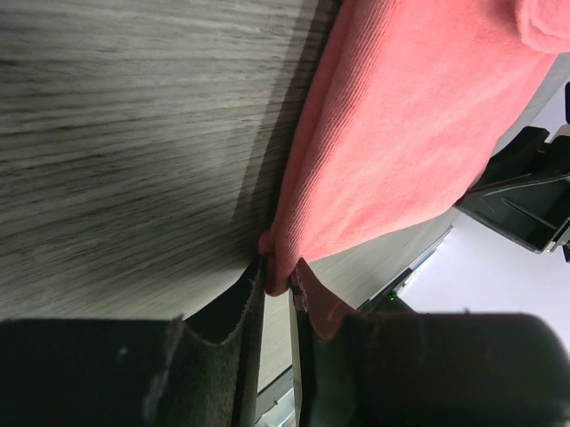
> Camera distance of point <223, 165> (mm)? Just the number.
94
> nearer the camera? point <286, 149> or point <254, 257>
point <286, 149>
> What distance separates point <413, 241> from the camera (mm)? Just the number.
474
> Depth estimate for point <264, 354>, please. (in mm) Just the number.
271
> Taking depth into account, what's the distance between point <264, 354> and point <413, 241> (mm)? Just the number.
287
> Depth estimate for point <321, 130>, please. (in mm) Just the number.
101
